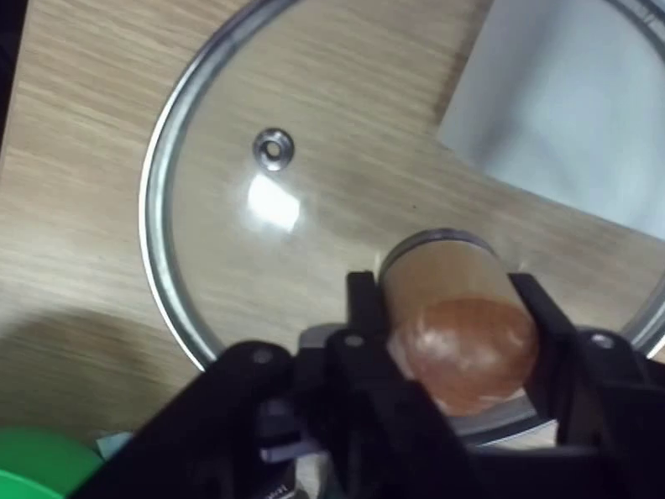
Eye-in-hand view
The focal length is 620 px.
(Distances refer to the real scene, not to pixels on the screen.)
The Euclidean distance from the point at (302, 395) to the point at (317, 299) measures 18 centimeters.
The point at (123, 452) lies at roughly 9 centimeters from the camera.
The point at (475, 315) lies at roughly 14 centimeters from the camera.
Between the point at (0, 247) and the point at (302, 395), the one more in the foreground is the point at (302, 395).
